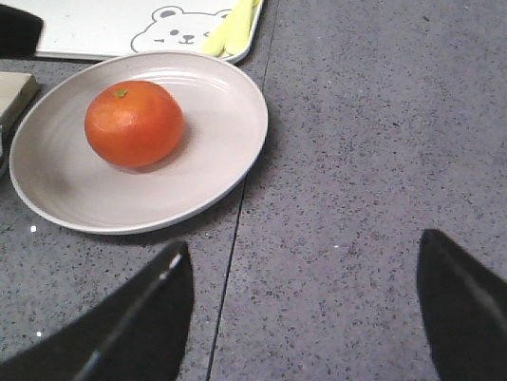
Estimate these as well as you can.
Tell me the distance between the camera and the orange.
35 cm.
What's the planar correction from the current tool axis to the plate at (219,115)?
Left: 8 cm; down: 5 cm.
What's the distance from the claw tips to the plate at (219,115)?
32 cm.
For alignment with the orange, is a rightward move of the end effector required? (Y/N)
N.
